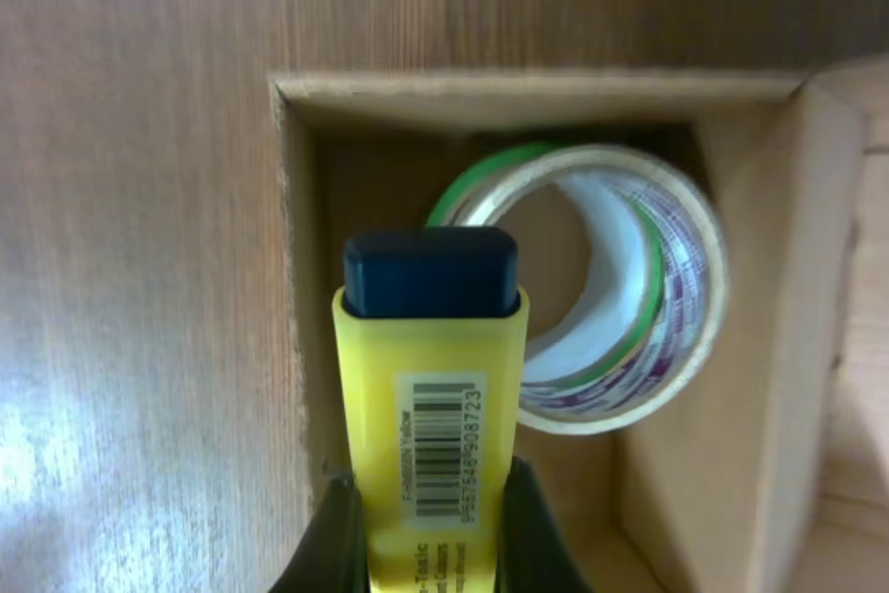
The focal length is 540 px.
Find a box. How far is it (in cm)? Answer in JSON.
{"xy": [723, 499], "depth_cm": 17.7}
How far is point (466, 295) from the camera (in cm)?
6.8
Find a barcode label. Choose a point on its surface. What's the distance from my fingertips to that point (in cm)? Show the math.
Where the fingertips would meet: at (433, 490), depth ≈ 9.5 cm
Barcode label: at (442, 397), depth ≈ 7.2 cm
Forward = object depth - fingertip depth = 7.2 - 9.5 = -2.3 cm
Right of the fingertips ≈ 0.1 cm
Down from the fingertips ≈ -2.1 cm
Total distance = sqrt(forward^2 + right^2 + down^2) = sqrt((-2.3)^2 + 0.1^2 + (-2.1)^2) = 3.1 cm
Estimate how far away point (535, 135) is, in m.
0.21
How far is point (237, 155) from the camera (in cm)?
21.7
